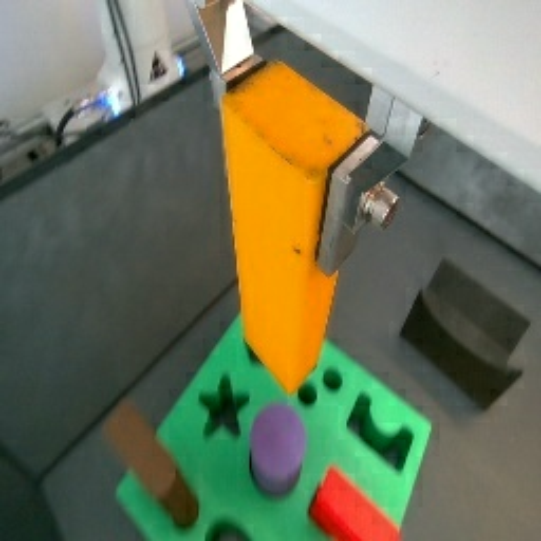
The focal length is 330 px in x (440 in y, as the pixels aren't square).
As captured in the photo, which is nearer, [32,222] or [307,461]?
[307,461]

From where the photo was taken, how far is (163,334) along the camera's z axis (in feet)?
1.426

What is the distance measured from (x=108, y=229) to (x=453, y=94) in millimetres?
402

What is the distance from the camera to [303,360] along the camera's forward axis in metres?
0.199

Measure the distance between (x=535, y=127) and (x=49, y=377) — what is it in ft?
1.431

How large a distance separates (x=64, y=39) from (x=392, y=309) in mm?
795

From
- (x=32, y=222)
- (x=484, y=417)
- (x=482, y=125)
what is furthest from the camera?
(x=484, y=417)

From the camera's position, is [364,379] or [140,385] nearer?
[364,379]

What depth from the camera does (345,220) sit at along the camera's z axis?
0.361 feet

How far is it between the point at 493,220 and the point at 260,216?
54.2 centimetres

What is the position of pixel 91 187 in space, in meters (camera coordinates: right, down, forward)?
(-0.203, -0.076, 0.387)

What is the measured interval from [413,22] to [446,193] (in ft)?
1.900

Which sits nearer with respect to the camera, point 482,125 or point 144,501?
point 482,125

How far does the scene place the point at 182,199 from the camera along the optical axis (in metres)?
0.446

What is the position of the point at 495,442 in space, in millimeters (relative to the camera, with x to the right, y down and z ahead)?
(272, 150, 385)

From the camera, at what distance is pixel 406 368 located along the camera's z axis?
43.0 cm

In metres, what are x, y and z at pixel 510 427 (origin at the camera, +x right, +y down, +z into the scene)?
(0.295, 0.140, 0.393)

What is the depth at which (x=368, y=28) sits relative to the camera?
0.072 metres

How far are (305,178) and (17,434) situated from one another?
1.318 feet

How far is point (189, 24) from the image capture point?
913 mm

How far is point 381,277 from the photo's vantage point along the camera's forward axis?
1.644ft

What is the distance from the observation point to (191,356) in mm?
438

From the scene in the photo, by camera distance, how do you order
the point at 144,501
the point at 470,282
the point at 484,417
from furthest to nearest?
1. the point at 470,282
2. the point at 484,417
3. the point at 144,501
